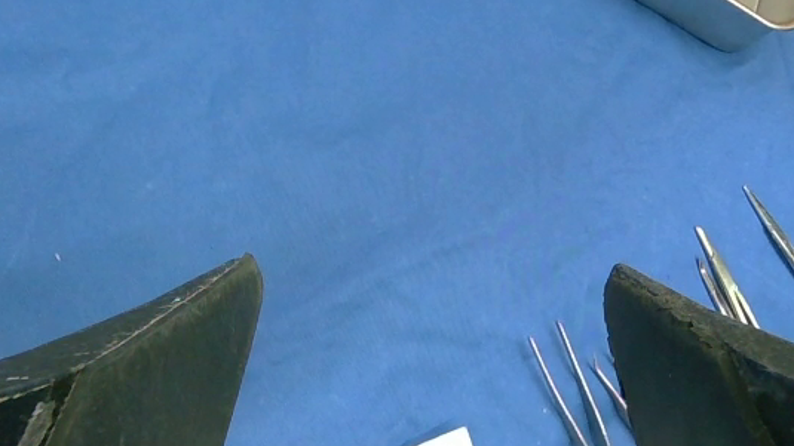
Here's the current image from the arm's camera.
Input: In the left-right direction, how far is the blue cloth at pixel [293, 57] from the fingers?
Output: 0.077 m to the left or so.
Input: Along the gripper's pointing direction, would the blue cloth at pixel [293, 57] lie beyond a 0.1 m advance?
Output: yes
